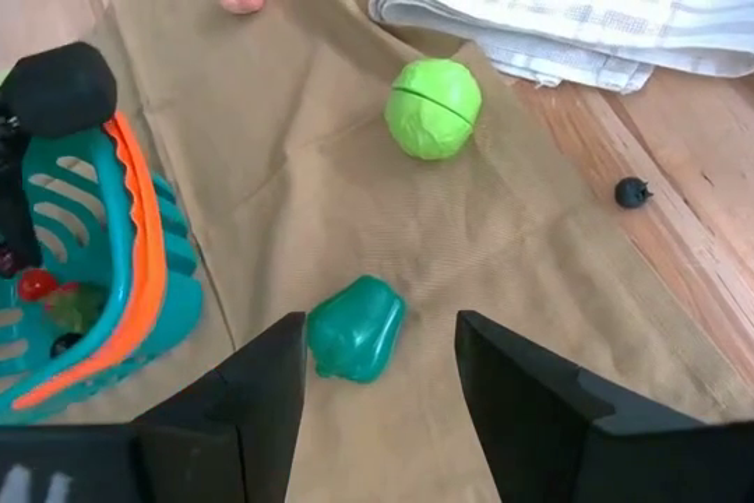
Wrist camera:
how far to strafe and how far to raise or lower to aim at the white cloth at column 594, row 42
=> Right 12 cm, then up 7 cm
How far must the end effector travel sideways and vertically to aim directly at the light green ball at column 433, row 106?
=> Right 4 cm, then up 4 cm
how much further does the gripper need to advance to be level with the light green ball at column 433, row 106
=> ~15 cm
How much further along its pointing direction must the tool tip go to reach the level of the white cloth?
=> ~16 cm
